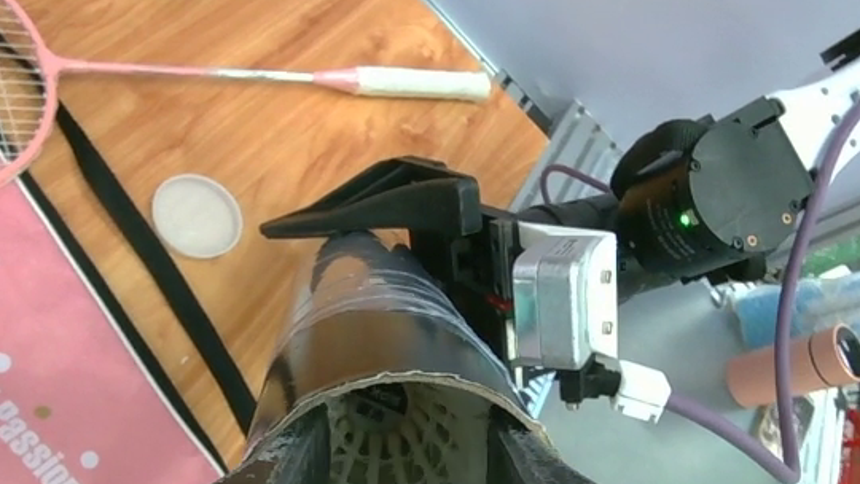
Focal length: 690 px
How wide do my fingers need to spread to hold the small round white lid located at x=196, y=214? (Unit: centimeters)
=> roughly 6.4 centimeters
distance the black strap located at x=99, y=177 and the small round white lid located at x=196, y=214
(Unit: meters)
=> roughly 0.070 meters
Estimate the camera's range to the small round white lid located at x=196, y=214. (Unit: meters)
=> roughly 0.507 meters
